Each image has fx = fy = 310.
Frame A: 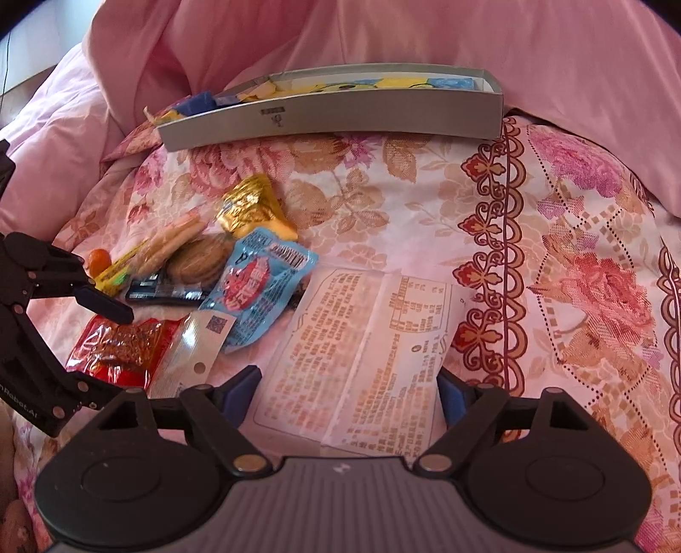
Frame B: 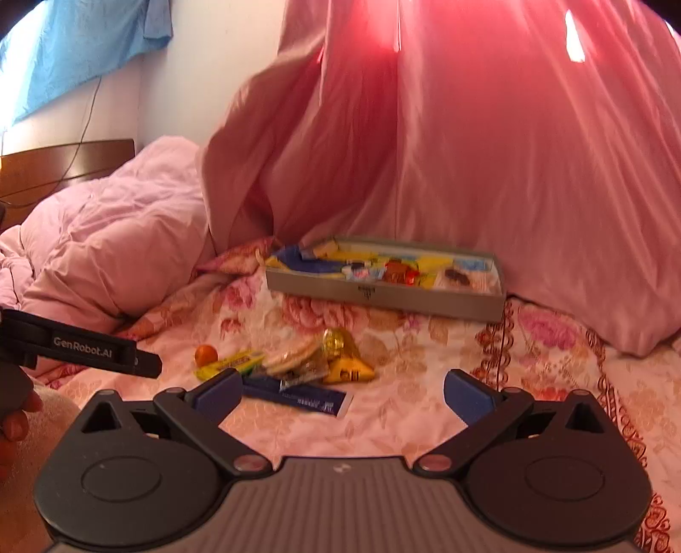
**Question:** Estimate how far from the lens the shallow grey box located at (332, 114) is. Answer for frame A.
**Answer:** The shallow grey box located at (332, 114) appears at a camera distance of 21.7 centimeters.

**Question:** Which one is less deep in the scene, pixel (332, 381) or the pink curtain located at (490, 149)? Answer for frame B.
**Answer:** The nearer to the camera, of pixel (332, 381) and the pink curtain located at (490, 149), is pixel (332, 381).

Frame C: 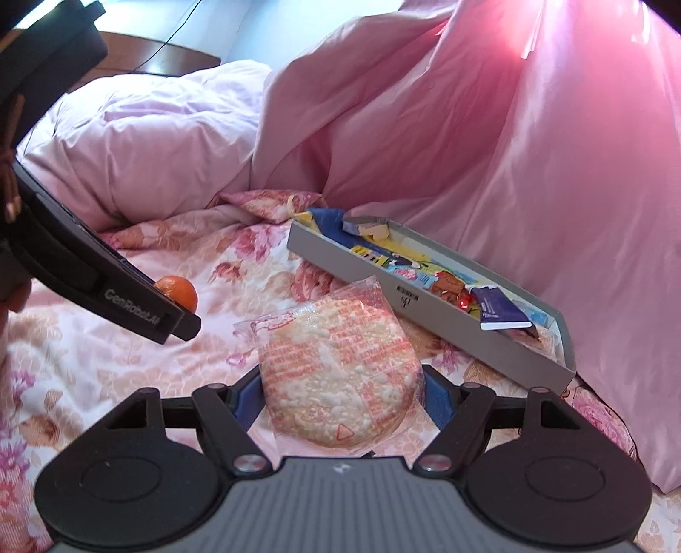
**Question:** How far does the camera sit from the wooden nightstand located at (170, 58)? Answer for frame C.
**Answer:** The distance from the camera to the wooden nightstand located at (170, 58) is 85.0 centimeters.

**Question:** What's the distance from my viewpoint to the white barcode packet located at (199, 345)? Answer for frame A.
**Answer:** The estimated depth of the white barcode packet located at (199, 345) from the camera is 17.8 centimeters.

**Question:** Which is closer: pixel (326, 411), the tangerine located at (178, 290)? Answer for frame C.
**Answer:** Of pixel (326, 411) and the tangerine located at (178, 290), the lower depth value goes to pixel (326, 411).

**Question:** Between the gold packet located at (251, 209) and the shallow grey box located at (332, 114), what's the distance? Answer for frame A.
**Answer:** The distance separating the gold packet located at (251, 209) and the shallow grey box located at (332, 114) is roughly 10.8 centimeters.

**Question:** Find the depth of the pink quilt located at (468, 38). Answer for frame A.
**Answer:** From where the picture was taken, the pink quilt located at (468, 38) is about 31.0 centimeters away.

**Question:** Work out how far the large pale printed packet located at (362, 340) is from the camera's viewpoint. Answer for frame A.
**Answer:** The z-distance from the camera to the large pale printed packet located at (362, 340) is 12.6 centimeters.

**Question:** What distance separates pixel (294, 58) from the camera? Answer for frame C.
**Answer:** Measured from the camera, pixel (294, 58) is 40.6 centimeters away.

